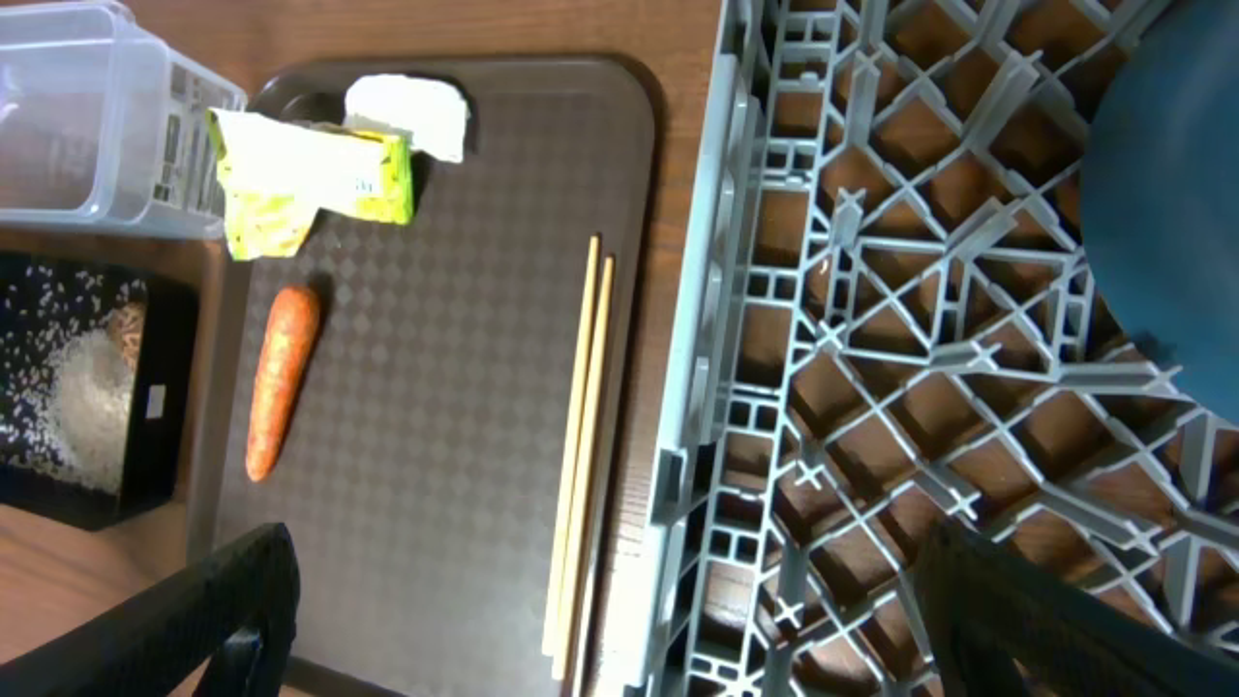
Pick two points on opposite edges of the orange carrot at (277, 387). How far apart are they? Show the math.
Physical size ≈ 13.5 cm
Opposite edges: (256, 481), (301, 287)
Size in pixels = √((301 - 256)² + (481 - 287)²) = 199 px
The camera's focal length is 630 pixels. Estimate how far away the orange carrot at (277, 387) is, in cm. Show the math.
Distance = focal length · physical size / size in pixels = 630 · 13.5 / 199 = 42.7 cm
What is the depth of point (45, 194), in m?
0.51
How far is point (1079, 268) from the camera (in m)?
0.28
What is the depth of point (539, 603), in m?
0.36
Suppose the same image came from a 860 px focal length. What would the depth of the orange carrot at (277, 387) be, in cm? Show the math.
Distance = focal length · physical size / size in pixels = 860 · 13.5 / 199 = 58.3 cm
